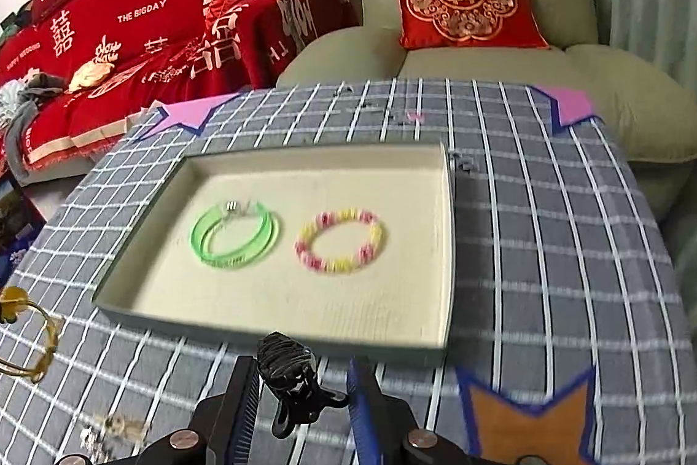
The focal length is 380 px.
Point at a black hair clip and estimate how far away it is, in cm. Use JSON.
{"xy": [288, 368], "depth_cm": 11.4}
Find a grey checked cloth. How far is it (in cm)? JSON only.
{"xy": [564, 271], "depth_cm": 24.9}
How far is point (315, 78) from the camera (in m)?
0.698
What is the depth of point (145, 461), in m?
0.064
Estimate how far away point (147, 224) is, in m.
0.367
